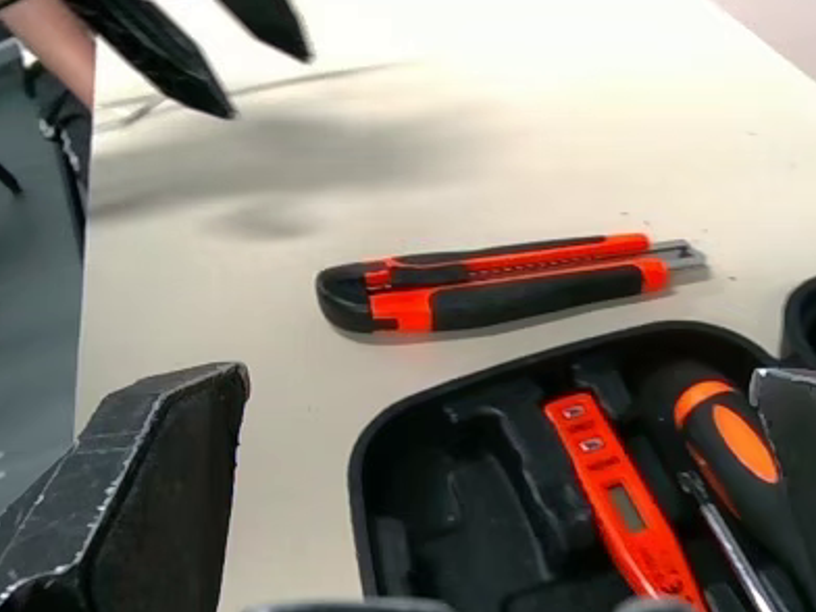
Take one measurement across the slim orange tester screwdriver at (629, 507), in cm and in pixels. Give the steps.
Actual size ≈ 1.8 cm
Opposite edges: (599, 523), (654, 495)
Size in the image = √((654 − 599)² + (523 − 495)²) = 62 px
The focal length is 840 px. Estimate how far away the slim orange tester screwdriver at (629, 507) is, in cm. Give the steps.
Distance from the camera = focal length × actual size / size in the image = 840 × 1.8 / 62 = 24.4 cm
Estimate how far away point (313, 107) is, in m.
0.459
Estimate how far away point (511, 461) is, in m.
0.257
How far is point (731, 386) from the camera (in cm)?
26.5
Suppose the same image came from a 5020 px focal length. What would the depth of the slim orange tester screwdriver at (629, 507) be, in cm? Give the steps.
Distance from the camera = focal length × actual size / size in the image = 5020 × 1.8 / 62 = 145.7 cm
